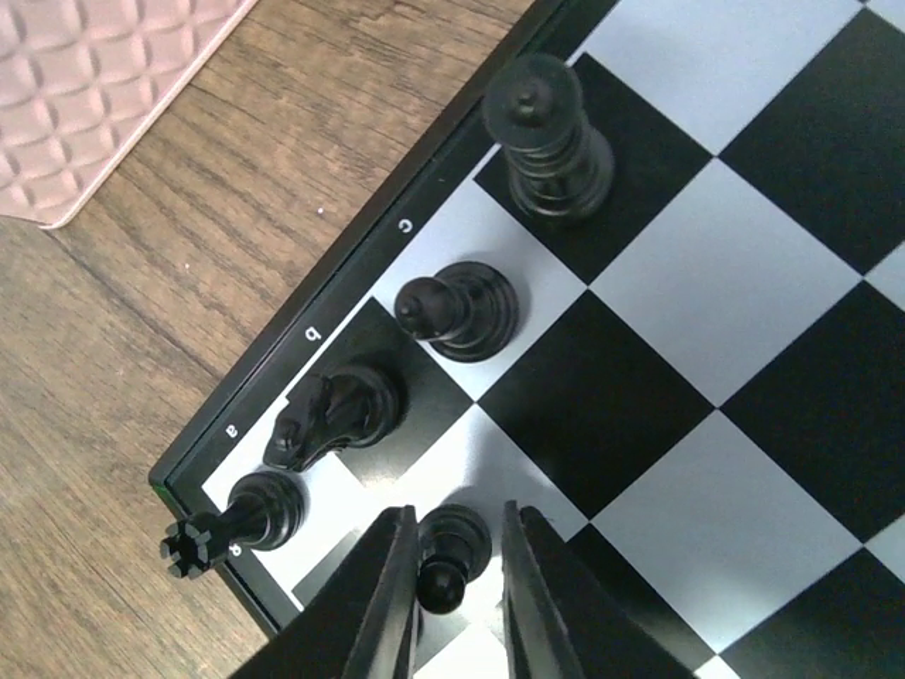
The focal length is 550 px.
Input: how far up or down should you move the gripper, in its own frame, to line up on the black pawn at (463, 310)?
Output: It's 3.8cm up.
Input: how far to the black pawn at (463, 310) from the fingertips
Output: Distance is 3.9cm.
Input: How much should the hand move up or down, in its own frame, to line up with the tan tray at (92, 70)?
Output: You'd move 7.5cm up.
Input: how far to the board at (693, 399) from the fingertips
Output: Distance is 4.9cm.
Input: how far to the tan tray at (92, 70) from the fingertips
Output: Distance is 13.7cm.
